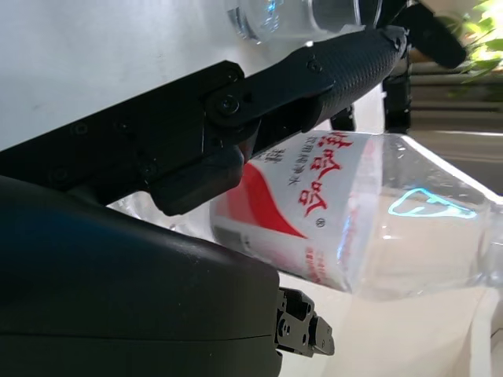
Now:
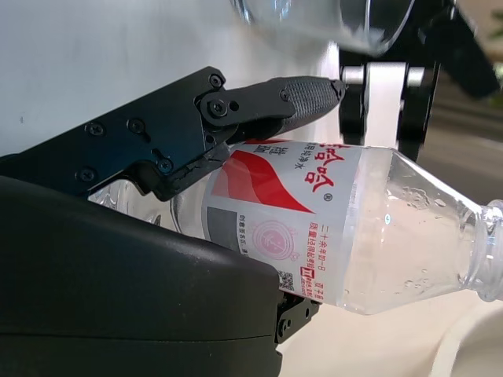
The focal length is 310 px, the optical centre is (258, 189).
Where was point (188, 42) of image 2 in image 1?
[204, 63]
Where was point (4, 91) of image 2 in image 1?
[79, 112]
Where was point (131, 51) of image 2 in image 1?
[164, 73]
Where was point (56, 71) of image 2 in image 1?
[113, 93]
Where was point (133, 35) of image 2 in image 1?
[164, 60]
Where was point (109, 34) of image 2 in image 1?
[148, 60]
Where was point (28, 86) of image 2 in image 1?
[95, 106]
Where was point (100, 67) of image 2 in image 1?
[144, 87]
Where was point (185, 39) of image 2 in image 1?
[202, 61]
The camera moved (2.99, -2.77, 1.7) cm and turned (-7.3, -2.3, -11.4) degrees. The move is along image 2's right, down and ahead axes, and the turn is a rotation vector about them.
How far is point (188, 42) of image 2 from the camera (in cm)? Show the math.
In image 1: (204, 63)
Lens distortion: small
Without the rotation = (204, 63) rotated by (7.3, 2.3, 11.4) degrees = (245, 7)
Shift in x = 245 − 188 = 57 px
Pixels from centre = 245 − 258 = -13 px
Depth = (focal length × move right − pixels from centre × move ahead) ÷ shift = (310 × 2.99 − (-13) × 1.7) ÷ 57 = (926.9 − (-22.1)) ÷ 57 = 949 ÷ 57 = 16.6 cm
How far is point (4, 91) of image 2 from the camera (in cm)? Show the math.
In image 1: (79, 112)
Lens distortion: small
Without the rotation = (79, 112) rotated by (7.3, 2.3, 11.4) degrees = (110, 37)
Shift in x = 110 − 4 = 106 px
Pixels from centre = 110 − 258 = -148 px
Depth = (focal length × move right − pixels from centre × move ahead) ÷ shift = (310 × 2.99 − (-148) × 1.7) ÷ 106 = (926.9 − (-251.6)) ÷ 106 = 1178.5 ÷ 106 = 11.1 cm
